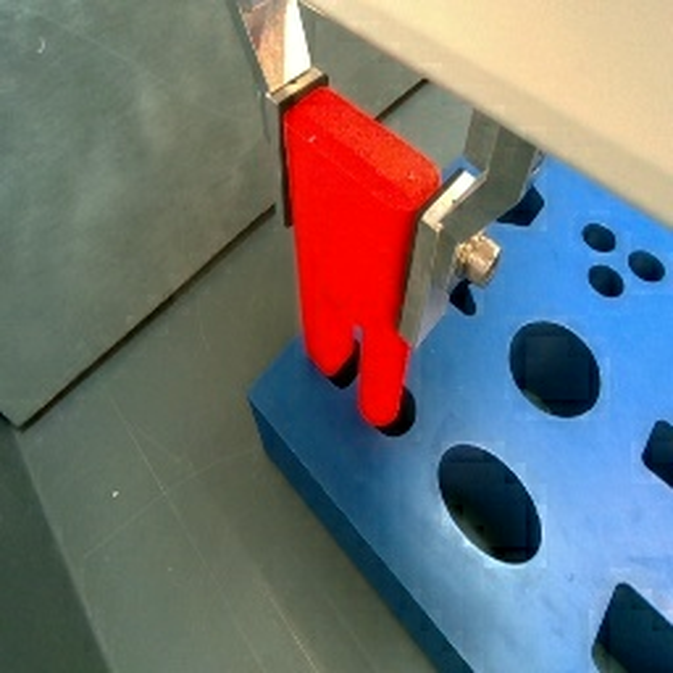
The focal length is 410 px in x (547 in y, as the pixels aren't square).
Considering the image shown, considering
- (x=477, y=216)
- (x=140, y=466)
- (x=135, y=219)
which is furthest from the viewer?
(x=135, y=219)

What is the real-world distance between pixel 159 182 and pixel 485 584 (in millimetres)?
273

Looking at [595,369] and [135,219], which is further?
[135,219]

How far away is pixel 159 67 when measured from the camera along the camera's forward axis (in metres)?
0.288

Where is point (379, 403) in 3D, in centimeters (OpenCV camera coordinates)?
(2.1, 2.0, 17.3)

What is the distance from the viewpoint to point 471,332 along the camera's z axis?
0.214m

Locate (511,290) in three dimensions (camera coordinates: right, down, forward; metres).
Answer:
(0.100, -0.020, 0.225)

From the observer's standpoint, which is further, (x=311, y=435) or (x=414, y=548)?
(x=311, y=435)

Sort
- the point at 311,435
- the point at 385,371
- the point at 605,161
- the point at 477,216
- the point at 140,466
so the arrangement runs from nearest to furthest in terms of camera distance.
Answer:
the point at 605,161
the point at 477,216
the point at 385,371
the point at 311,435
the point at 140,466

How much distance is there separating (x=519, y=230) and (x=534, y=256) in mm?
17

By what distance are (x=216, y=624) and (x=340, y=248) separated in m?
0.156

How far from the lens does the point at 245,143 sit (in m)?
0.321

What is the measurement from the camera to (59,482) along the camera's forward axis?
0.242m

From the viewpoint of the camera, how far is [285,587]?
20.8cm

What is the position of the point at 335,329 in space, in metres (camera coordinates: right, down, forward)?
(0.003, -0.003, 0.173)

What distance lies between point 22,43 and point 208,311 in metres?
0.164

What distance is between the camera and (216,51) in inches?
12.13

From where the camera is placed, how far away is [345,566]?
0.211 m

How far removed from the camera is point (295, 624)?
20.0 cm

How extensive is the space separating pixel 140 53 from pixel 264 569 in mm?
266

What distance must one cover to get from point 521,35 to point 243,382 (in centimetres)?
22.5

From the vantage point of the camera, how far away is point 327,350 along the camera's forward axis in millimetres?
185

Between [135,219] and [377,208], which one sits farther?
[135,219]
